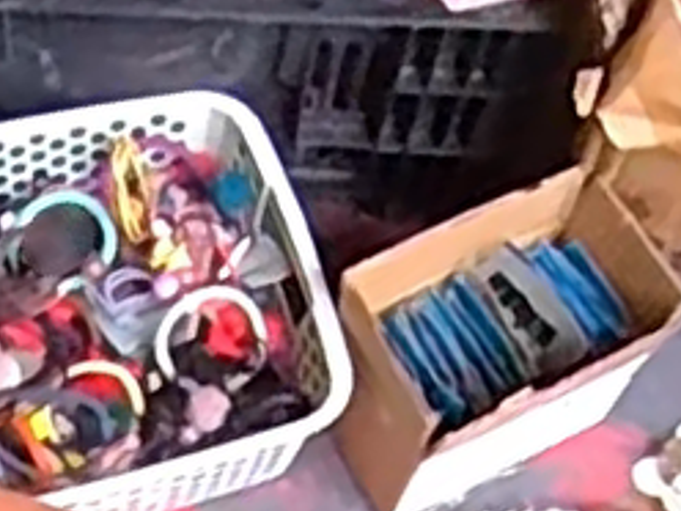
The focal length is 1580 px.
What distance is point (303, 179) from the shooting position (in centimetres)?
85.6

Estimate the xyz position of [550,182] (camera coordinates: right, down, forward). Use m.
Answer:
(0.099, -0.034, 0.761)

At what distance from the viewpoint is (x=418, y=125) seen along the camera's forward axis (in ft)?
2.654

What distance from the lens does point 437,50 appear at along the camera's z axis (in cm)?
75.3

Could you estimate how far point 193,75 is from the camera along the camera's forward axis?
0.777 m

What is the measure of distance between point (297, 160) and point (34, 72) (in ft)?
0.513

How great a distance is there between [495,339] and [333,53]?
0.160 metres

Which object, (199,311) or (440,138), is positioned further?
(440,138)

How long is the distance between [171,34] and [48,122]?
0.082 metres

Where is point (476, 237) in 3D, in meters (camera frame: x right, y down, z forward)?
(0.064, -0.008, 0.759)

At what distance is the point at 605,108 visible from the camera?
69.4 centimetres

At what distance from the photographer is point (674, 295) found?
2.441ft

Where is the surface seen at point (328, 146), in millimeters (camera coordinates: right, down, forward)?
(-7, -58, 845)

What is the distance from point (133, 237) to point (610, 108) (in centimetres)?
24.2

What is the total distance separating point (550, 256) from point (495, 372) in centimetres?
7.2

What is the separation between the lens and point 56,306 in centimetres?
73.6

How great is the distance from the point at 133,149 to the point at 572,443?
27.2cm

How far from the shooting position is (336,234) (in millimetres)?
877

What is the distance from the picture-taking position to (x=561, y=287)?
0.777m
